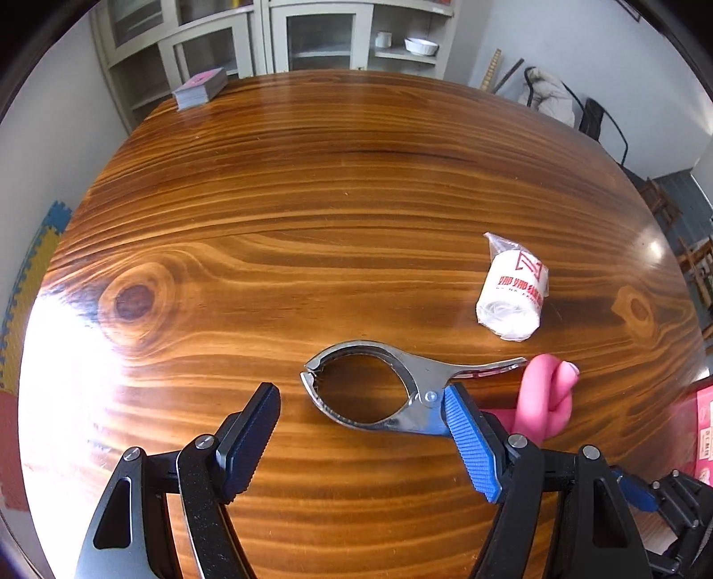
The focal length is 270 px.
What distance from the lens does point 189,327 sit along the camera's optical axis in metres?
0.14

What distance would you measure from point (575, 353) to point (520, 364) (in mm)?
58

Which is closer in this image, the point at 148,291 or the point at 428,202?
the point at 148,291

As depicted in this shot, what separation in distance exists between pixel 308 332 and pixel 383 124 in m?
0.24

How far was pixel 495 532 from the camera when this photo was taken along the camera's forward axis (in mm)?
40

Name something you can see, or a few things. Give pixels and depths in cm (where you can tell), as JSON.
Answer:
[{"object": "pink box", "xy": [700, 423]}, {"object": "knotted pink foam tube", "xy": [546, 401], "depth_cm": 10.5}, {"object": "wooden table", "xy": [312, 201], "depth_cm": 18.4}, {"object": "large metal clamp", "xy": [379, 388], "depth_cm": 13.6}, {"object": "coat", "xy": [553, 96]}, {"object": "wrapped white roll", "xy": [513, 296], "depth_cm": 12.4}]

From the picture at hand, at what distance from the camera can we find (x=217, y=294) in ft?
0.49

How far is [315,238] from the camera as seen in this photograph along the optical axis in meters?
0.17

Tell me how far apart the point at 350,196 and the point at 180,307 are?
139 millimetres

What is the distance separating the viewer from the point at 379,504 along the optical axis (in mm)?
112

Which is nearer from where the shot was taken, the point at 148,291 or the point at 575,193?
the point at 148,291

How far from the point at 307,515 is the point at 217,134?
34.4 centimetres

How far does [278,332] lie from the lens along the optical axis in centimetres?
14.4

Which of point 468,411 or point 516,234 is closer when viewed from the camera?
point 468,411

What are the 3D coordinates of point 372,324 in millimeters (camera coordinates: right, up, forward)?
(6, -6, 150)

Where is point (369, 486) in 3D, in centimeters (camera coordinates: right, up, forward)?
(0.4, -8.5, 11.6)

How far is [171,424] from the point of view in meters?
0.12

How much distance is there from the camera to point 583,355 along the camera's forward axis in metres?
0.15
